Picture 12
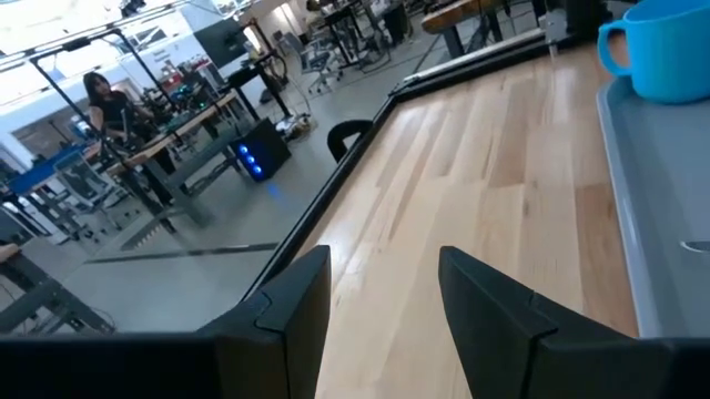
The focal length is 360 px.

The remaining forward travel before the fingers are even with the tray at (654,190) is 173 mm.
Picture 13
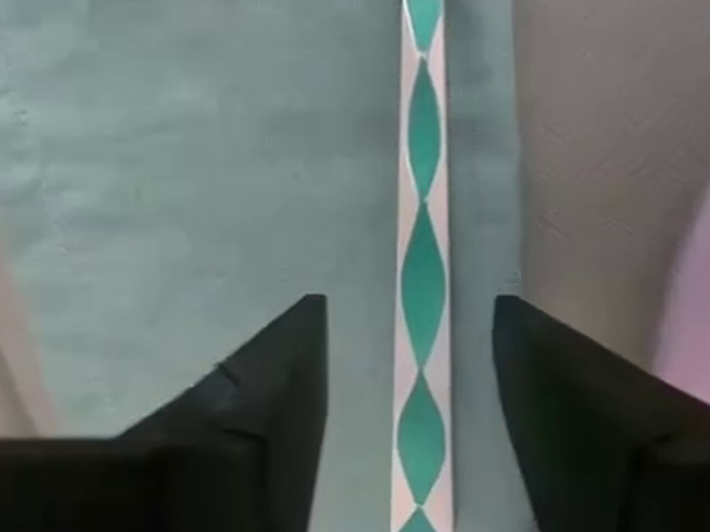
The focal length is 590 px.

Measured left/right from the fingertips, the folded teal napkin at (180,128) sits 49 mm left.
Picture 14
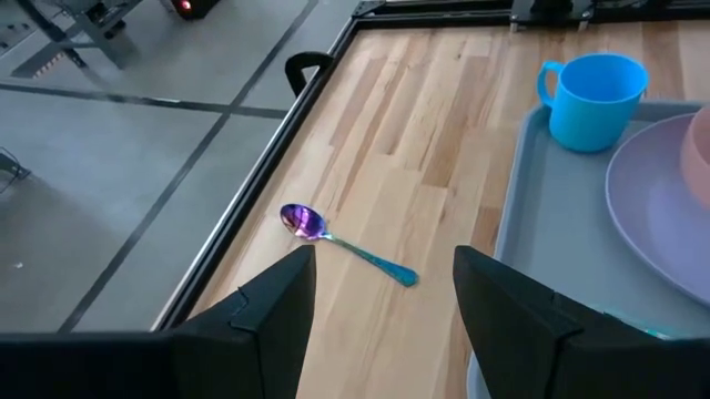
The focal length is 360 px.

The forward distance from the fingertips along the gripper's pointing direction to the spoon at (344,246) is 323 mm.
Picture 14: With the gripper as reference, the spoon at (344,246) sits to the left.
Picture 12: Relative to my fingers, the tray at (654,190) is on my right.
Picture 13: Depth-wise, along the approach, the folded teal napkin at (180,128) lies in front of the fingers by 27 mm.
